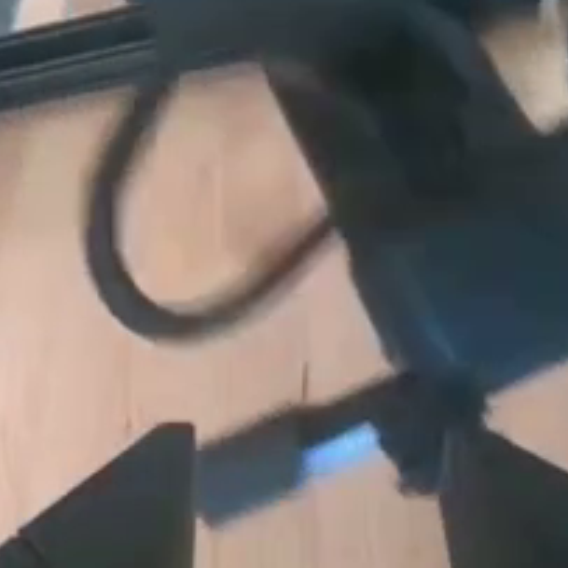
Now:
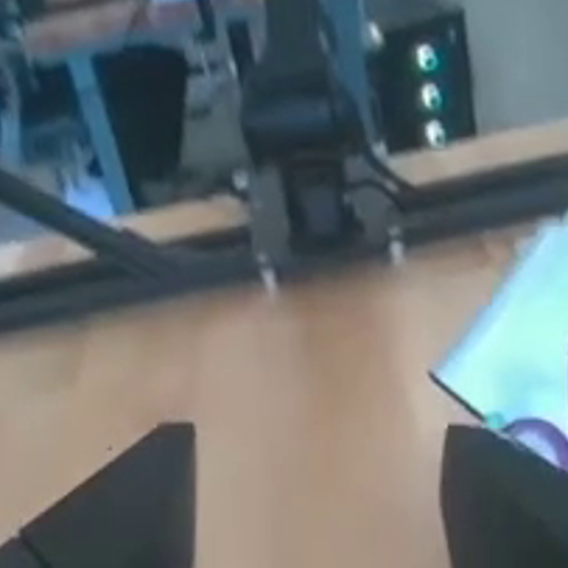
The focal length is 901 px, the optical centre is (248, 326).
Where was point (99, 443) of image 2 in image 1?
[185, 253]
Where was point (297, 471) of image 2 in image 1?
hidden
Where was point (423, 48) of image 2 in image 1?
out of view
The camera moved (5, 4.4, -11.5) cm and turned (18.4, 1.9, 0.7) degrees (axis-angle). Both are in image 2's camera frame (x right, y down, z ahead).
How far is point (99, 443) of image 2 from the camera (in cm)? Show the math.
In image 1: (185, 253)
Lens distortion: small
With the camera's turn undone = (185, 253) rotated by (-18.4, -1.9, -0.7) degrees = (153, 548)
Disparity in y = 548 - 443 = 105 px
Pixels from centre = 548 - 326 = 222 px
Depth = (focal length * move down - pixels from centre * move ahead) / disparity = (901 * 4.4 - 222 * (-11.5)) / 105 = (3964.4 - (-2553)) / 105 = 6517.4 / 105 = 62.1 cm
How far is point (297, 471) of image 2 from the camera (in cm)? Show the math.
In image 1: hidden, so can't triangulate
Depth ≈ 54.7 cm
